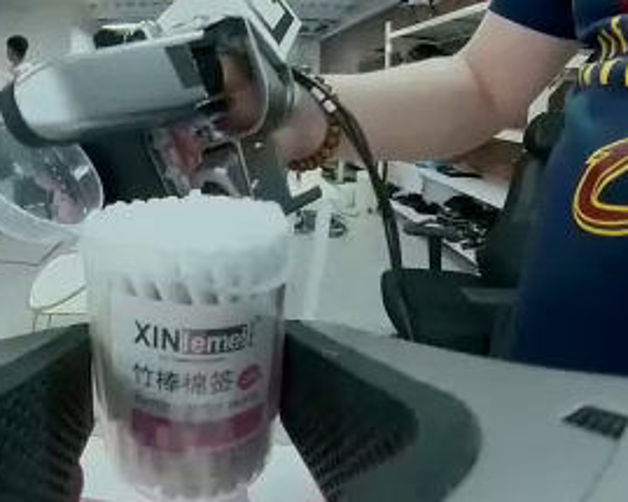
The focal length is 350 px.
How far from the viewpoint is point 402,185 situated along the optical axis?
441.2 centimetres

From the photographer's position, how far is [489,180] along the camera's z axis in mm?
2934

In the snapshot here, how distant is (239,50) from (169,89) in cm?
5.4

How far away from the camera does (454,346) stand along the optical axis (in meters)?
1.239

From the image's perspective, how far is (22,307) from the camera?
153.4 cm

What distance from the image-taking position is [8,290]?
1604 mm

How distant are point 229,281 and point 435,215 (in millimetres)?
3569

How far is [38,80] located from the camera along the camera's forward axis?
0.238ft

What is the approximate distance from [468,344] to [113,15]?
5.761m

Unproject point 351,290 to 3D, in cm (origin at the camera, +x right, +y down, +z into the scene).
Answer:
(24.5, 25.9, 244.0)

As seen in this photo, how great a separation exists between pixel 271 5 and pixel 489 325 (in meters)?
1.347

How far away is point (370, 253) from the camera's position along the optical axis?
3.037 meters

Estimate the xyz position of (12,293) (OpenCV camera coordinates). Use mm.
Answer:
(-1709, 358, 1608)

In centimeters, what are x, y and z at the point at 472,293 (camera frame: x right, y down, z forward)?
(46.0, 13.0, 107.9)

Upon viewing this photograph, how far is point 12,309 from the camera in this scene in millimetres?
1488

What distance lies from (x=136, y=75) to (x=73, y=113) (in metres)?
0.027

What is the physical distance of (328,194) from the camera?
1.555 m

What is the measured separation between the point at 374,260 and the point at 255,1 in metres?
2.810
